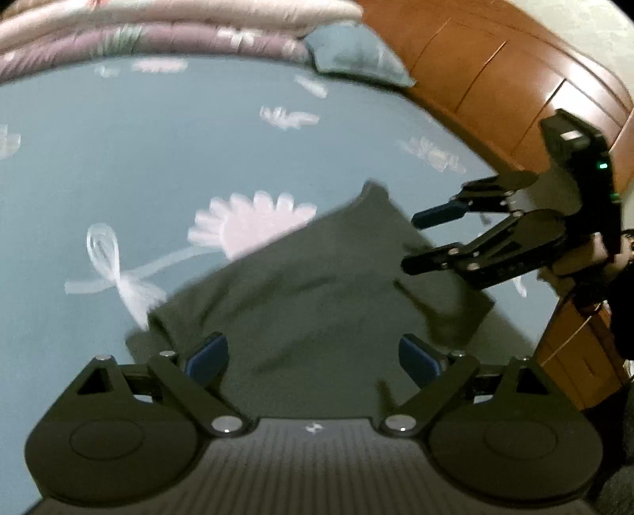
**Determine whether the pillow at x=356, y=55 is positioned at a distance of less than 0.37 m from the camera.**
No.

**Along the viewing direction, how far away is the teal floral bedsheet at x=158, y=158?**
Depth: 0.284 m.

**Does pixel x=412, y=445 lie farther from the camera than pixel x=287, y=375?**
No.

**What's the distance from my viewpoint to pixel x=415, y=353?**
Looks like 0.119 m.

